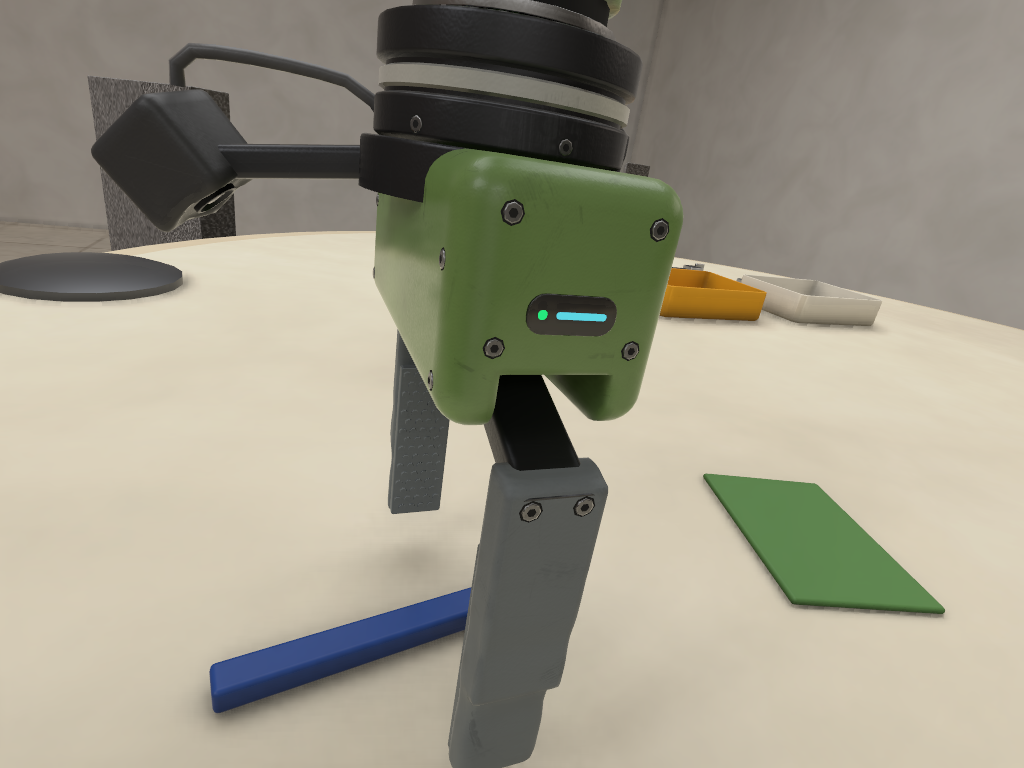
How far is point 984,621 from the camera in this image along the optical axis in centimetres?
26.4

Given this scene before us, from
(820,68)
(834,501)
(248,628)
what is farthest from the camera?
(820,68)

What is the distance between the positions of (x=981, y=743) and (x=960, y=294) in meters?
3.33

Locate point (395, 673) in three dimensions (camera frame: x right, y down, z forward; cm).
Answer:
(-4.1, 10.3, 19.3)

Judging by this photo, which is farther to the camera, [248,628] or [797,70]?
[797,70]

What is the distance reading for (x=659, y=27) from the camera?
4976 mm

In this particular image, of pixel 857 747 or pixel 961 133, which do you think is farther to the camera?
pixel 961 133

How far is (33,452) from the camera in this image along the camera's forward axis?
0.28 meters

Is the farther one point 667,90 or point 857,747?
point 667,90

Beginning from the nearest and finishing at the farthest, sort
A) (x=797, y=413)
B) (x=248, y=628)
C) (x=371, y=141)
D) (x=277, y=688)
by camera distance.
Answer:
1. (x=371, y=141)
2. (x=277, y=688)
3. (x=248, y=628)
4. (x=797, y=413)

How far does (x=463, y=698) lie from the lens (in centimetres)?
13.5

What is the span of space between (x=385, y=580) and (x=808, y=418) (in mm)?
404

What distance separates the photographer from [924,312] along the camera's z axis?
1.13m

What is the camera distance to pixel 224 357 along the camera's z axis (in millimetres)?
422

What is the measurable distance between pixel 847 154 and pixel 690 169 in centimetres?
147.1

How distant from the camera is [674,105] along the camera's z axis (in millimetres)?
4789

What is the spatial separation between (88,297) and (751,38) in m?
4.76

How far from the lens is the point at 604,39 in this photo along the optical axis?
4.36 inches

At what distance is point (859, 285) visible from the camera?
10.600ft

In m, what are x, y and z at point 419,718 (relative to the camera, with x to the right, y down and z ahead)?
(-0.030, 0.110, 0.179)

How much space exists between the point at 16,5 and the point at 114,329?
4.89 m

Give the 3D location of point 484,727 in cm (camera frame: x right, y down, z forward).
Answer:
(-0.7, 8.6, 13.6)

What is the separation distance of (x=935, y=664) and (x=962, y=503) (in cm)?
19.3
